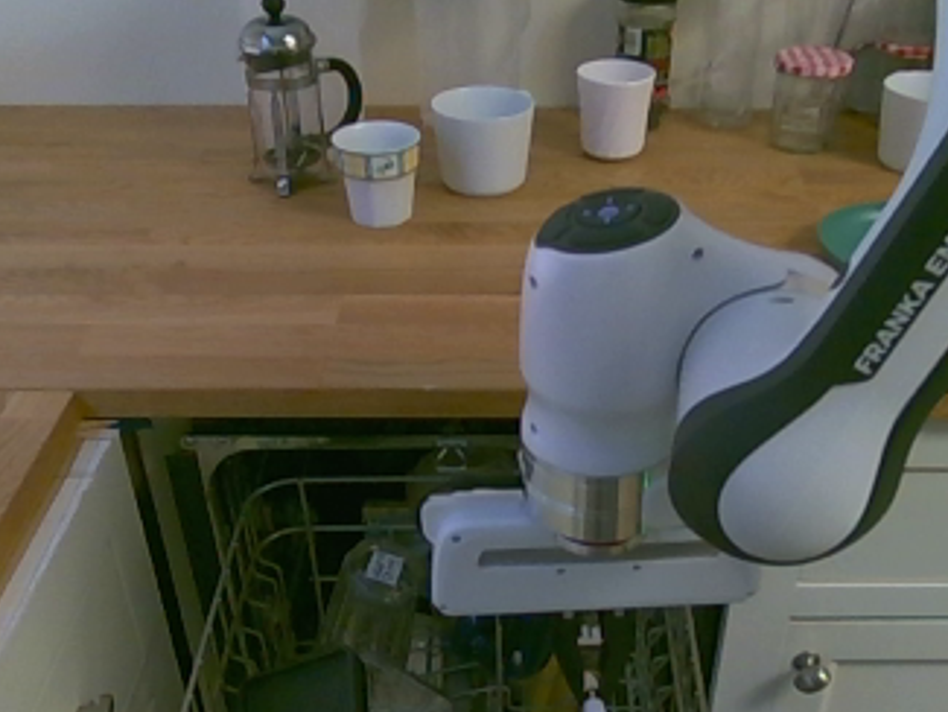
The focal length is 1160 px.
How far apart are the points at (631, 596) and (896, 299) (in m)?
0.290
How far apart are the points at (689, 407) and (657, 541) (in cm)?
15.1
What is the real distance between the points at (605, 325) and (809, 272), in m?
0.112
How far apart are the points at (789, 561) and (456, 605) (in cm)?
24.1
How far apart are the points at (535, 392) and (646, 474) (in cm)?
7.4
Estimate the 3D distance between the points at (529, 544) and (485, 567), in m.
0.030
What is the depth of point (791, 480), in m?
0.494
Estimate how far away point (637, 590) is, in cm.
69.8
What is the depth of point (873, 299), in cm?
45.9
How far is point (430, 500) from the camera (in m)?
0.669
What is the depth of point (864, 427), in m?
0.484
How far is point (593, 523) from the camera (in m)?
0.631
